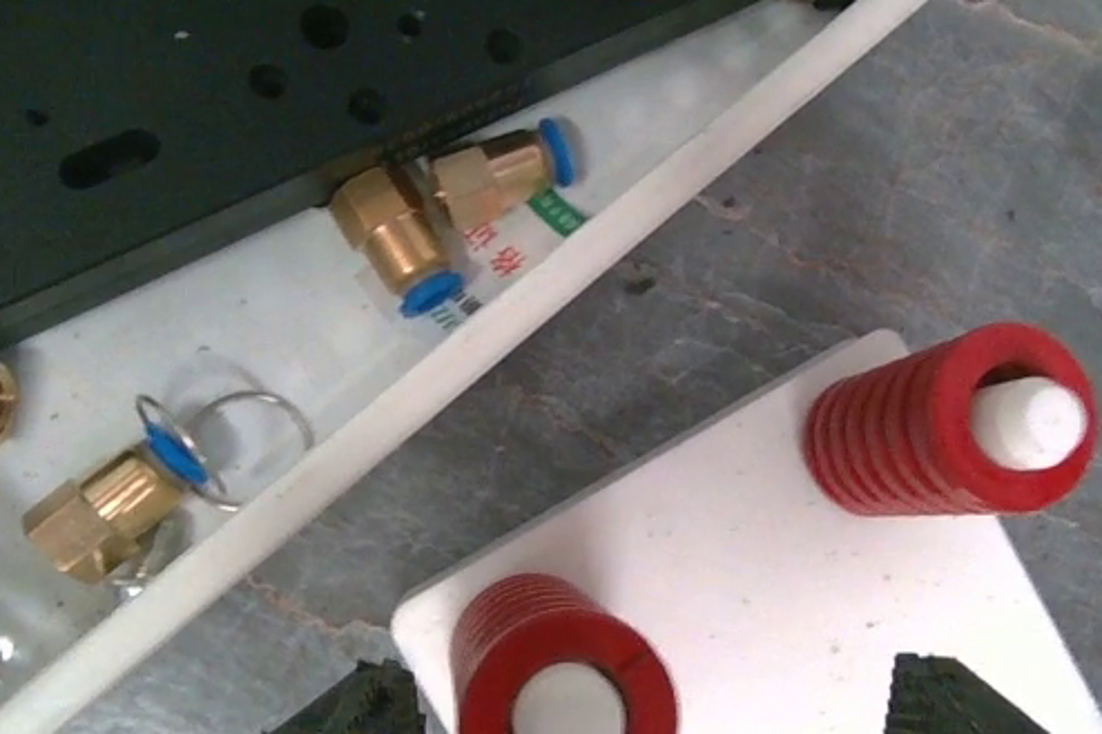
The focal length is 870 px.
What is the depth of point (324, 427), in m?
0.176
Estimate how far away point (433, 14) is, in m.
0.161
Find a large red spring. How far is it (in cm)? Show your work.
Position in the image: (893, 451)
Edges: (948, 341), (954, 513)
Span in pixels = sqrt((954 - 948)**2 + (513 - 341)**2) = 172 px
Actual span ~ 2.8 cm
Distance = focal length * actual span / span in pixels = 870 * 2.8 / 172 = 14.2 cm
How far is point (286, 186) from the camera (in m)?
0.157
